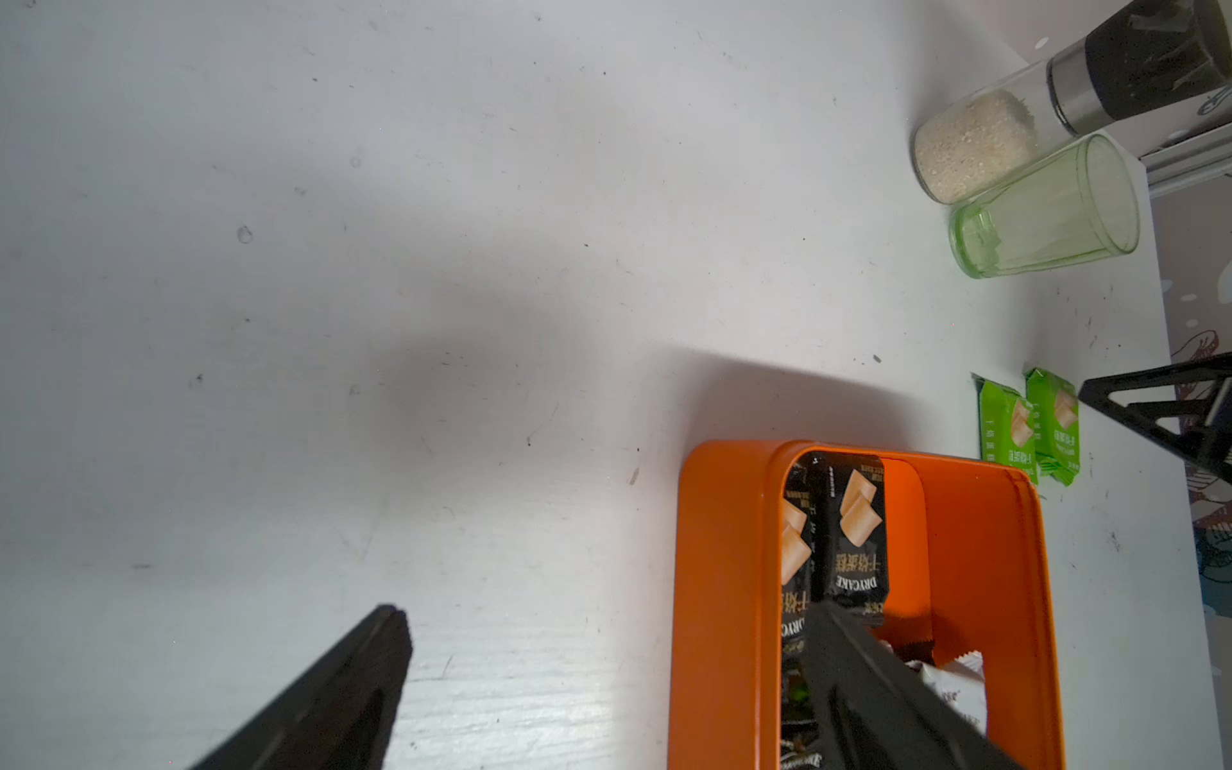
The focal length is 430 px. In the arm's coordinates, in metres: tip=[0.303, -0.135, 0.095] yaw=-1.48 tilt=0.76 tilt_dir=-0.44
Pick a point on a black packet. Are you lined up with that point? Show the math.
Black packet: pixel (857, 533)
Going straight down, the gripper lands at: (517, 548)
Error right in the picture ≈ 0.156 m
Error up in the picture ≈ -0.001 m
Picture right, in the arm's axes = (cos(yaw), sin(yaw)) = (cos(-1.48), sin(-1.48)) = (0.091, -0.996)
Picture up, in the arm's axes = (-sin(yaw), cos(yaw)) = (0.996, 0.091)
Move = error right · picture right + error up · picture up = 0.156 · (0.091, -0.996) + (-0.001) · (0.996, 0.091) = (0.013, -0.155) m
New position = tip + move = (0.303, -0.135) + (0.013, -0.155) = (0.316, -0.290) m
Distance to move = √(0.013² + (-0.155)²) = 0.156 m
Lined up (within 0.02 m)? 0.156 ≥ 0.02, so no
